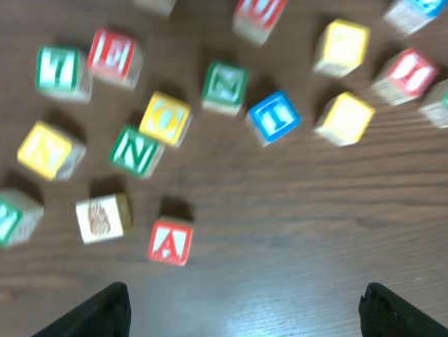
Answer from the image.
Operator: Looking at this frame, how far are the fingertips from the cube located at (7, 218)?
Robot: Looks like 23 centimeters.
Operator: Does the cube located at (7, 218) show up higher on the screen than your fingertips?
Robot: Yes.
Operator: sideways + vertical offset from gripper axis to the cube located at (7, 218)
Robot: You'd move 17 centimeters to the left and 6 centimeters down.
